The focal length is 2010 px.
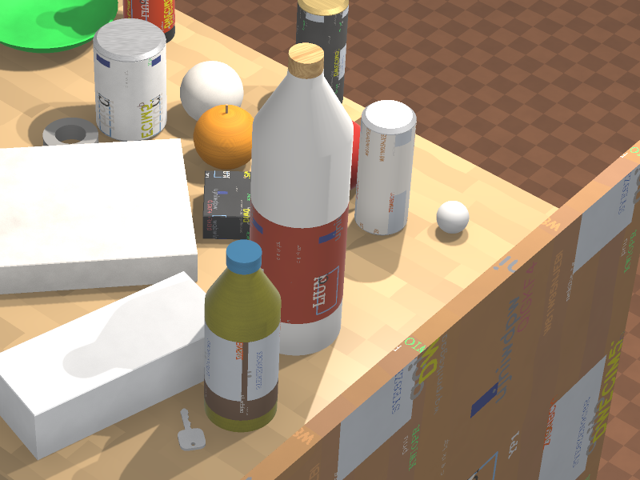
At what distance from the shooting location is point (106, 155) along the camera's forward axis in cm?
201.0

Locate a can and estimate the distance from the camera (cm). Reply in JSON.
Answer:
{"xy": [130, 79], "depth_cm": 202.9}

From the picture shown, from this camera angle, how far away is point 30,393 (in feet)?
5.664

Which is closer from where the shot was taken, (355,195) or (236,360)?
(236,360)

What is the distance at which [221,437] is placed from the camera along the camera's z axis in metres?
1.773

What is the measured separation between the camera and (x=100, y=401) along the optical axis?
1.749 m

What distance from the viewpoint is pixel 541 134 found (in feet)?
11.630

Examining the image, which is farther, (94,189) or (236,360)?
(94,189)

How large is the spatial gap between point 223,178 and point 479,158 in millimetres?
1533

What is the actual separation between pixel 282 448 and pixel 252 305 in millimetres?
147

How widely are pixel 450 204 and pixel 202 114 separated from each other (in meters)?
0.271

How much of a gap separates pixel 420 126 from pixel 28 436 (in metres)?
1.897

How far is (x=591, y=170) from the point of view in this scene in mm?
3473

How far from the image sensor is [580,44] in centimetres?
375.9

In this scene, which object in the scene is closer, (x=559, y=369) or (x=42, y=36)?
(x=559, y=369)

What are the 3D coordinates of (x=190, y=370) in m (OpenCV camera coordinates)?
(-0.116, 0.118, 1.804)

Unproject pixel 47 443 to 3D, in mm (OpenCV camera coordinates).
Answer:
(-236, 176, 1738)

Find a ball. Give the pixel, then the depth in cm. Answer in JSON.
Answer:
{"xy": [452, 217], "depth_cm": 197.4}

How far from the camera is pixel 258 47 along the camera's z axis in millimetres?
3708
